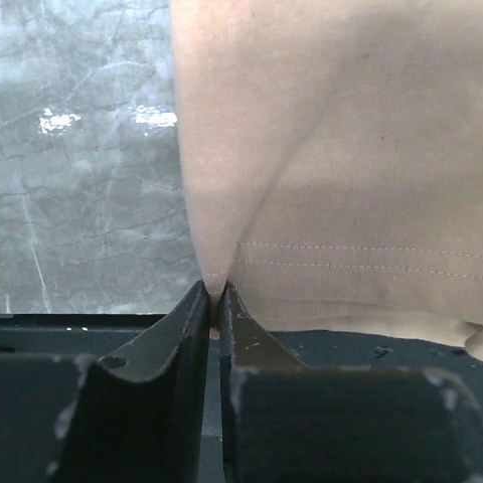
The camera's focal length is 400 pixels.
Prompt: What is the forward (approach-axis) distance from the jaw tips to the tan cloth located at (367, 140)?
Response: Around 0.9 inches

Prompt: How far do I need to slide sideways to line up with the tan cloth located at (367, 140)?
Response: Right by 1.9 inches

